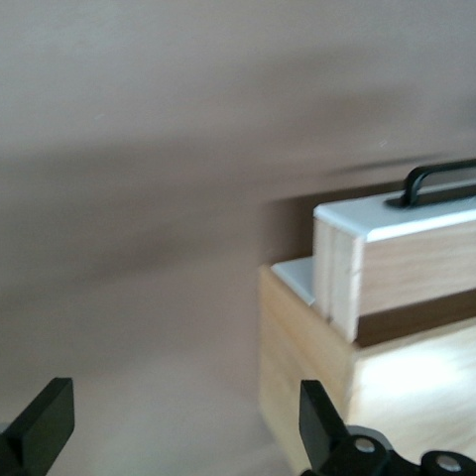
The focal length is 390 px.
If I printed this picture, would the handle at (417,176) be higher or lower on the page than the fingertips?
In the picture, the handle at (417,176) appears higher than the fingertips.
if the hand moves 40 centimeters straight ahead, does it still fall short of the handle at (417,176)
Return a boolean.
False
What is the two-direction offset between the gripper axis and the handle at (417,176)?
The gripper should go 19.4 centimeters right and 10.5 centimeters up.
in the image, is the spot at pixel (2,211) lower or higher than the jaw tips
The spot at pixel (2,211) is higher in the image.
